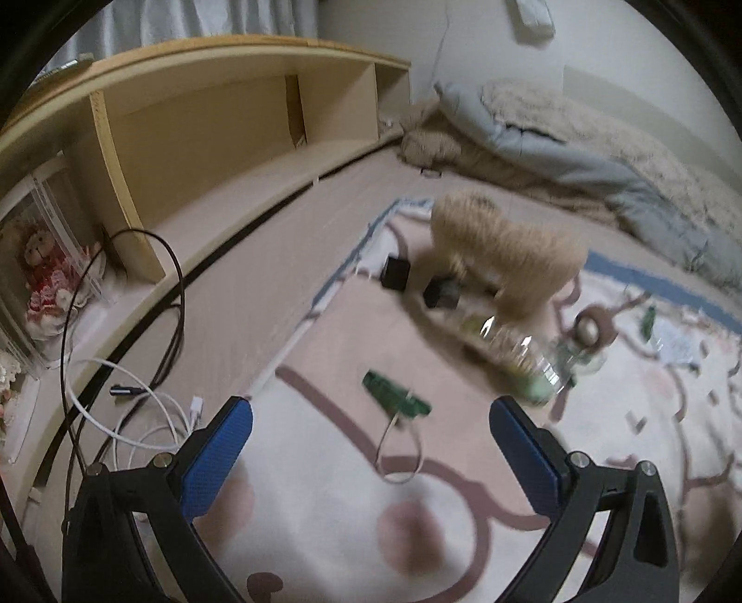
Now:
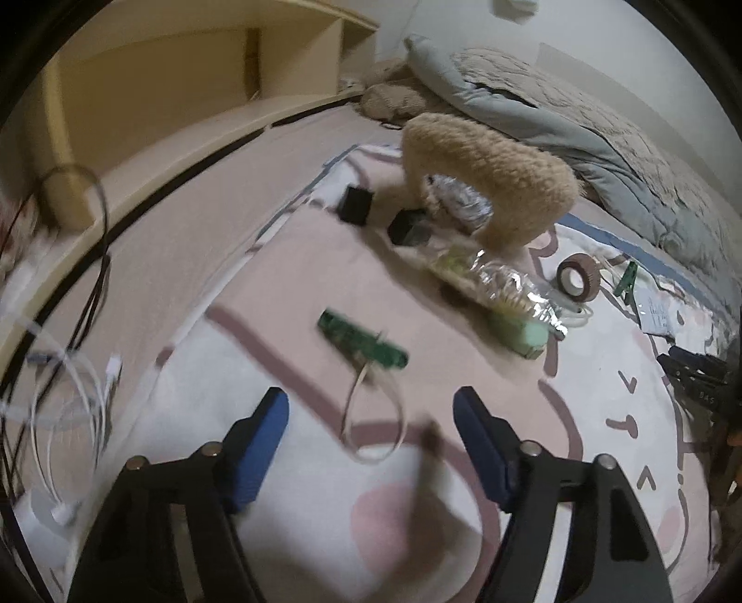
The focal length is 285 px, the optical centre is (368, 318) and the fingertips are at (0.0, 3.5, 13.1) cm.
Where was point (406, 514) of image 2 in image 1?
[416, 524]
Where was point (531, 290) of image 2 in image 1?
[534, 352]
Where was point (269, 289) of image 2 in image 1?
[325, 353]
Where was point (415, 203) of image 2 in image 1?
[446, 270]
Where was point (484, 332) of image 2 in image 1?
[498, 384]
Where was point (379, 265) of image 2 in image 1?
[414, 329]
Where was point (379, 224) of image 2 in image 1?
[416, 288]
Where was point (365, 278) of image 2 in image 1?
[401, 341]
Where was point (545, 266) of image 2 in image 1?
[565, 316]
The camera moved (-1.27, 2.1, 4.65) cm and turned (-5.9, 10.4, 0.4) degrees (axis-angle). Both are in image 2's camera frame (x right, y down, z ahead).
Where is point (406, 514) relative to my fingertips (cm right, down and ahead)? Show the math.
Match in image 1: (416, 524)
Lens distortion: too large to triangulate
Depth ~ 9.9 cm
Right of the camera ~ 1.6 cm
Down from the camera ~ 8.3 cm
From the fingertips = (right, down, depth) - fingertips = (1.6, 8.3, 9.9) - (0.0, 3.5, 13.1) = (1.6, 4.8, -3.2) cm
Between the fingers? no
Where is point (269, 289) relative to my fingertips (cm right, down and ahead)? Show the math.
Match in image 1: (325, 353)
Lens distortion: small
Corrected for the turn = (325, 353) rotated by (5.9, -10.4, -0.4) degrees = (271, 325)
Parallax in y = 325 - 289 = 36 px
Pixels from centre = 325 - 318 = 7 px
Depth = (focal length * move down - pixels from centre * move ahead) / parallax = (285 * 2.1 - 7 * 4.65) / 36 = (598.5 - 32.55) / 36 = 565.95 / 36 = 15.7 cm
Right of the camera ~ -5.8 cm
Down from the camera ~ -1.7 cm
From the fingertips = (right, down, depth) - fingertips = (-5.8, -1.7, 15.7) - (0.0, 3.5, 13.1) = (-5.8, -5.2, 2.6) cm
Between the fingers? no
